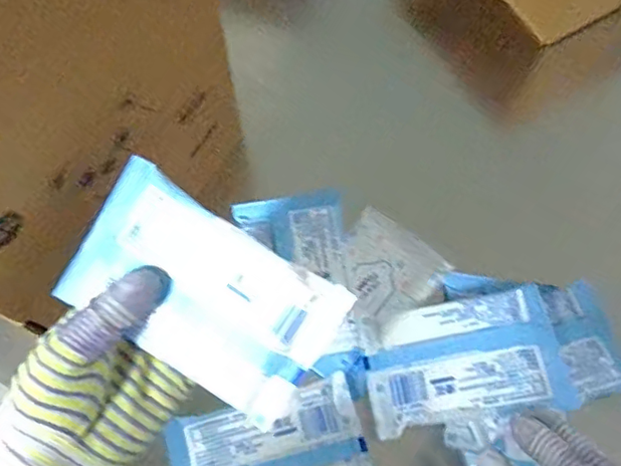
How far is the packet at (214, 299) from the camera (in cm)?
29.5
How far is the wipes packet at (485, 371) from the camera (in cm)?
39.3
